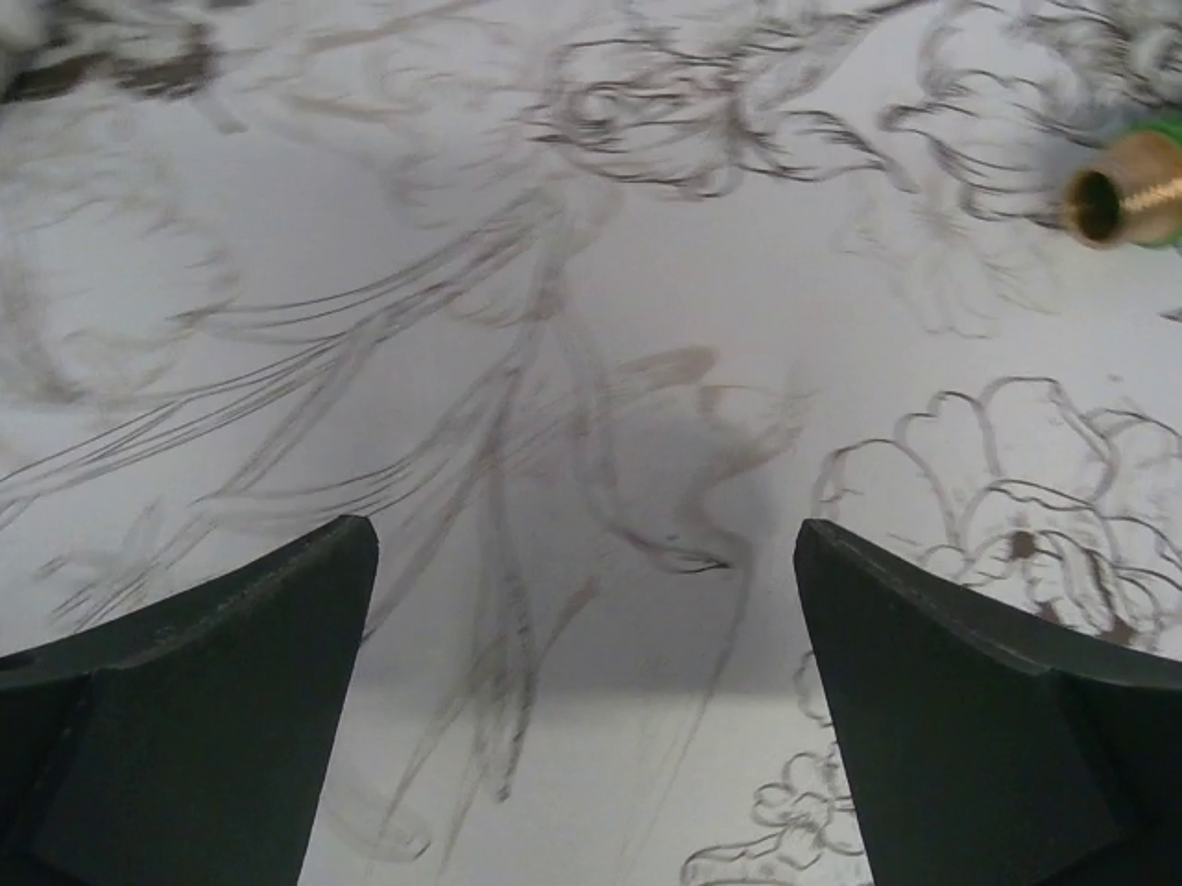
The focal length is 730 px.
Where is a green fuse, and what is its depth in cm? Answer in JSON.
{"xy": [1121, 198], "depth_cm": 15.1}
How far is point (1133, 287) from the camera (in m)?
0.171
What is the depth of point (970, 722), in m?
0.082
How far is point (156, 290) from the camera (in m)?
0.171
